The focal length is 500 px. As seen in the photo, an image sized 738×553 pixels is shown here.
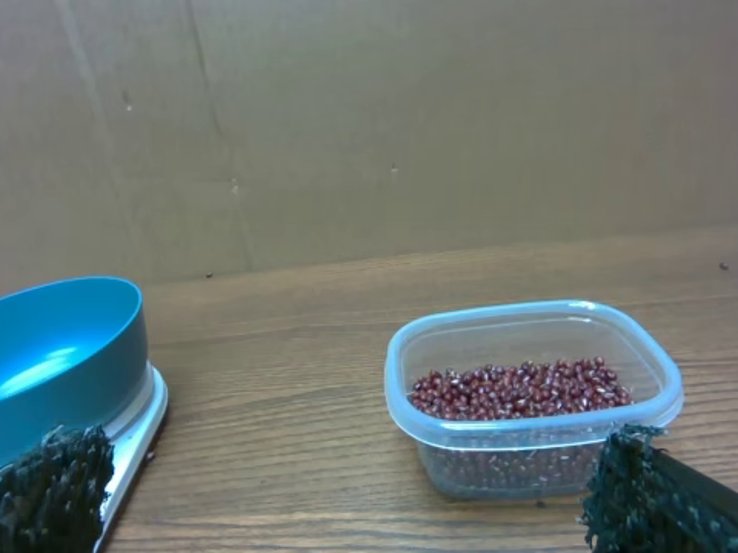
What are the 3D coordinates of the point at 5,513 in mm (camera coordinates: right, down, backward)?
(-49, 32, -66)

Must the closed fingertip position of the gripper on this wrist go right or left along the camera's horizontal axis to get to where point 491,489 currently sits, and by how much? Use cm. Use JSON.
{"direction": "right", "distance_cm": 7.2}

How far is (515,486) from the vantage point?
28.4 centimetres

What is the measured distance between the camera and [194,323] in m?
0.541

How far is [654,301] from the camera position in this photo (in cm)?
46.7

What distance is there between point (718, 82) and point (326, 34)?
422mm

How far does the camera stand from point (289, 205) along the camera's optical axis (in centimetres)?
60.8

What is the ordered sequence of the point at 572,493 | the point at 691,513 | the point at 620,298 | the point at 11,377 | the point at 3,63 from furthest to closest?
the point at 3,63
the point at 620,298
the point at 11,377
the point at 572,493
the point at 691,513

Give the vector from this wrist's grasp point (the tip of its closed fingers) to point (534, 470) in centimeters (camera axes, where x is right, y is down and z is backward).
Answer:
(9.2, 7.1, -17.8)

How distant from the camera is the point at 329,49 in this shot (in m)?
0.529

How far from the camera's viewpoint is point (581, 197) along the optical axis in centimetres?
59.9

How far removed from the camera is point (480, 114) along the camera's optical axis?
21.91 inches

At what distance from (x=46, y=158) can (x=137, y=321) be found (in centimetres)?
37.6

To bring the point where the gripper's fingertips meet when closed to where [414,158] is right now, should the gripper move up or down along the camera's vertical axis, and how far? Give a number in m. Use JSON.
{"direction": "up", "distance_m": 0.171}

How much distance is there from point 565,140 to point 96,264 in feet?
1.986

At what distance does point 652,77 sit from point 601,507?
57.4 centimetres

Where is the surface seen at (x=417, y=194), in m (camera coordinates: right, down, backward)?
(0.058, -0.099, -0.600)

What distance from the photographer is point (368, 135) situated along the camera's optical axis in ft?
1.867

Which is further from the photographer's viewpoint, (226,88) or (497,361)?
(226,88)

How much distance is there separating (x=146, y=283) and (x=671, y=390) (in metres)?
0.604

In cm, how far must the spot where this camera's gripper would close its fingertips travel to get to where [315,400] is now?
31.4

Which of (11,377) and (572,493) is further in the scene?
(11,377)

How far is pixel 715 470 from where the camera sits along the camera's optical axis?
0.297m

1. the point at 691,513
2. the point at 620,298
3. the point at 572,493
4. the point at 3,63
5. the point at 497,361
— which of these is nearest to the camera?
the point at 691,513

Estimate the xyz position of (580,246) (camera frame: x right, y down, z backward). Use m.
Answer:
(0.249, -0.035, -0.592)

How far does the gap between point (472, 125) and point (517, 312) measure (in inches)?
11.46

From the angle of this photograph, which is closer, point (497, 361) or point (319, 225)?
point (497, 361)
